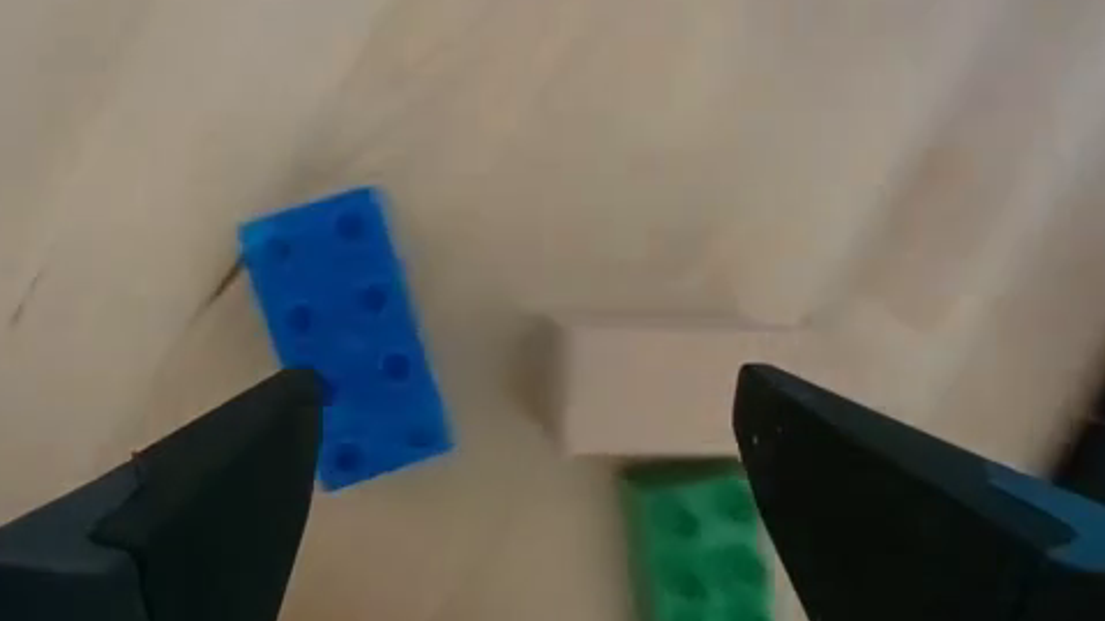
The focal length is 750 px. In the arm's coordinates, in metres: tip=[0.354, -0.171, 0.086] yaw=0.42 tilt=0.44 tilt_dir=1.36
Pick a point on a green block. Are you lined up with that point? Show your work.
Green block: pixel (702, 569)
Spot straight below the gripper: (423, 360)
Offset right in the picture ≈ 0.076 m
Offset up in the picture ≈ -0.057 m
Picture right, in the arm's axes = (cos(yaw), sin(yaw)) = (cos(0.42), sin(0.42)) = (0.913, 0.408)
Picture up, in the arm's axes = (-sin(yaw), cos(yaw)) = (-0.408, 0.913)
Move = offset right × picture right + offset up × picture up = 0.076 × (0.913, 0.408) + (-0.057) × (-0.408, 0.913) = (0.093, -0.021) m
New position = tip + move = (0.354, -0.171) + (0.093, -0.021) = (0.447, -0.192) m
Distance to move = √(0.093² + (-0.021)²) = 0.095 m
Lined up (within 0.02 m)? 0.095 ≥ 0.02, so no
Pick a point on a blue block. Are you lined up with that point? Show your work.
Blue block: pixel (347, 340)
Spot straight below the gripper: (423, 360)
Offset right in the picture ≈ -0.017 m
Offset up in the picture ≈ 0.006 m
Picture right, in the arm's axes = (cos(yaw), sin(yaw)) = (cos(0.42), sin(0.42)) = (0.913, 0.408)
Picture up, in the arm's axes = (-sin(yaw), cos(yaw)) = (-0.408, 0.913)
Move = offset right × picture right + offset up × picture up = -0.017 × (0.913, 0.408) + 0.006 × (-0.408, 0.913) = (-0.018, -0.001) m
New position = tip + move = (0.354, -0.171) + (-0.018, -0.001) = (0.336, -0.172) m
Distance to move = √((-0.018)² + (-0.001)²) = 0.018 m
Lined up (within 0.02 m)? 0.018 < 0.02, so yes
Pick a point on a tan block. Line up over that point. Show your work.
Tan block: pixel (663, 388)
Spot straight below the gripper: (423, 360)
Offset right in the picture ≈ 0.059 m
Offset up in the picture ≈ -0.008 m
Picture right, in the arm's axes = (cos(yaw), sin(yaw)) = (cos(0.42), sin(0.42)) = (0.913, 0.408)
Picture up, in the arm's axes = (-sin(yaw), cos(yaw)) = (-0.408, 0.913)
Move = offset right × picture right + offset up × picture up = 0.059 × (0.913, 0.408) + (-0.008) × (-0.408, 0.913) = (0.057, 0.017) m
New position = tip + move = (0.354, -0.171) + (0.057, 0.017) = (0.411, -0.154) m
Distance to move = √(0.057² + 0.017²) = 0.059 m
Lined up before moving (within 0.02 m)? 0.059 ≥ 0.02, so no
